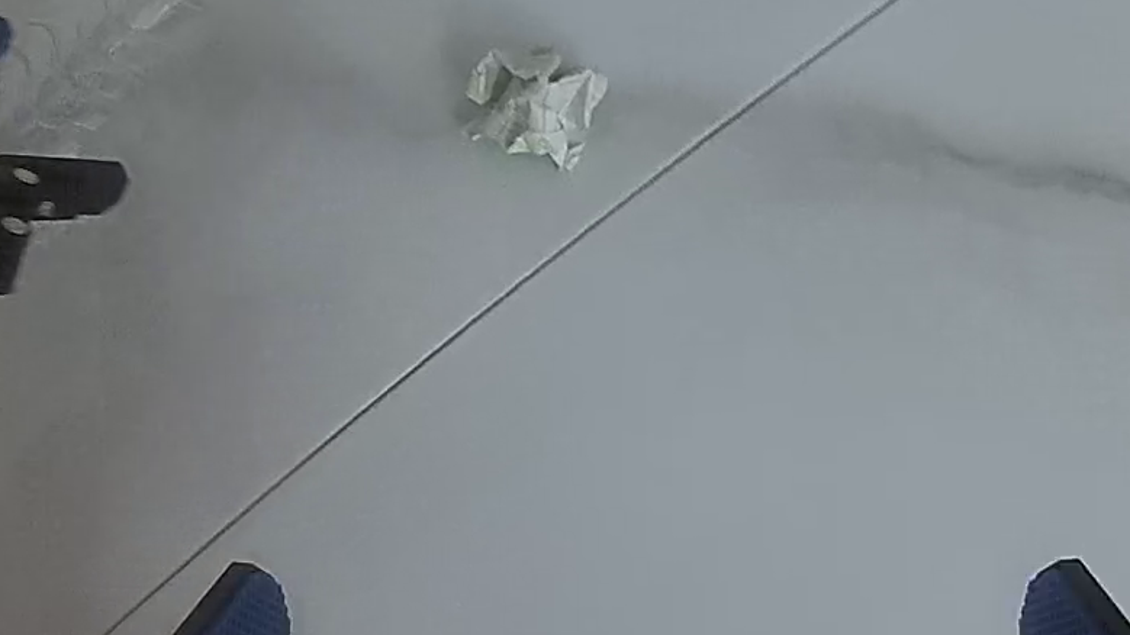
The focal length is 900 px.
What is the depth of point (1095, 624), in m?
0.091
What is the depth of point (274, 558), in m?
0.235
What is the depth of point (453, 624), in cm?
22.6
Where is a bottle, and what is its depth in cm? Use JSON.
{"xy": [80, 55], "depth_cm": 31.9}
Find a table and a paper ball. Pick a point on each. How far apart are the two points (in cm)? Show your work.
Table: at (799, 382), depth ≈ 24.5 cm
Paper ball: at (535, 110), depth ≈ 26.3 cm
Offset in the image plane ≈ 11.0 cm
Depth offset = 26.3 - 24.5 = 1.8 cm
Distance = sqrt(offset in the image plane^2 + depth offset^2) = sqrt(11.0^2 + 1.8^2) = 11.1 cm
